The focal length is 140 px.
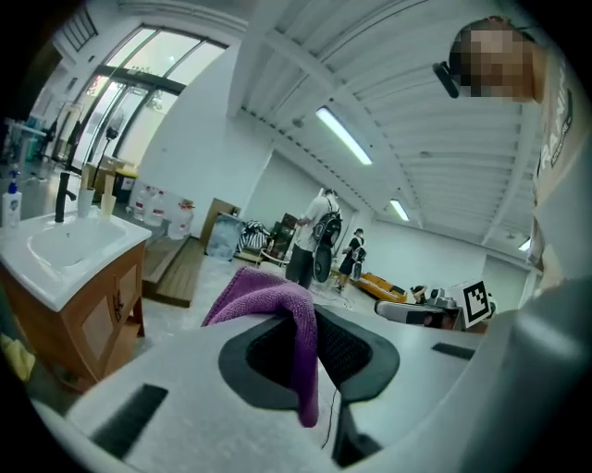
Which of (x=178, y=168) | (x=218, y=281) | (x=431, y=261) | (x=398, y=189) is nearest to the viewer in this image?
(x=218, y=281)

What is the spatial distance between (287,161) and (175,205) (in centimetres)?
259.7

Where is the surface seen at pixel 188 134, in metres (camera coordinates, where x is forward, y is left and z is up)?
(1.896, 2.210, 2.029)

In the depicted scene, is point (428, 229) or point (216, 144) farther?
point (428, 229)

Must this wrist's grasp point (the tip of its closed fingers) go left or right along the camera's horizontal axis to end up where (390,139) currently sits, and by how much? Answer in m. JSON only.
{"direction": "right", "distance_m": 1.365}

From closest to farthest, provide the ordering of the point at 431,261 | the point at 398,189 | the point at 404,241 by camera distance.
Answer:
the point at 398,189, the point at 431,261, the point at 404,241

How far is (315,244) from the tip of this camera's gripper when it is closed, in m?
1.608

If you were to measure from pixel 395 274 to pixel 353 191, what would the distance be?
122.49 inches

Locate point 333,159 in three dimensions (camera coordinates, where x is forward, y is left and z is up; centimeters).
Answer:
(300.5, -74.5, 186.8)

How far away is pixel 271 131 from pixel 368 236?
484.8cm

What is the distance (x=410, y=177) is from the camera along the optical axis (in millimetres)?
2268

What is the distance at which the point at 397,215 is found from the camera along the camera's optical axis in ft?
13.830

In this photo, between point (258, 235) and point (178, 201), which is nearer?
point (178, 201)

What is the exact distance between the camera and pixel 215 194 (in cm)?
252.2

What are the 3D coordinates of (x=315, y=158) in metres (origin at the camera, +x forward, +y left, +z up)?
(3.318, -0.362, 2.069)

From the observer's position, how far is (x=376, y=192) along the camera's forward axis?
360.0cm

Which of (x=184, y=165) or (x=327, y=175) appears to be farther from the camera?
(x=327, y=175)

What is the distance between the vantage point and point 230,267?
2.270 meters

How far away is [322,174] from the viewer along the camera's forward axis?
3600 mm

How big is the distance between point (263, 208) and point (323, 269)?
7.033ft

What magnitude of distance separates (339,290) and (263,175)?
11.394 feet

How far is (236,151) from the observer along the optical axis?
2488 millimetres

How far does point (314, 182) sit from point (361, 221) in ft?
7.548

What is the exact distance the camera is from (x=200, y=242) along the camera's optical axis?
7.871 ft

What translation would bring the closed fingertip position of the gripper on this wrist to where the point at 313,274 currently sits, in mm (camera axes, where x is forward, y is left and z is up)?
(1617, -134, -410)

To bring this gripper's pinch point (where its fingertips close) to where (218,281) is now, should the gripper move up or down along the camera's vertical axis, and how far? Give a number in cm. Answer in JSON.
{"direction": "down", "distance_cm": 53.8}

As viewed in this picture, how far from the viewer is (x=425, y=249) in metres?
3.553
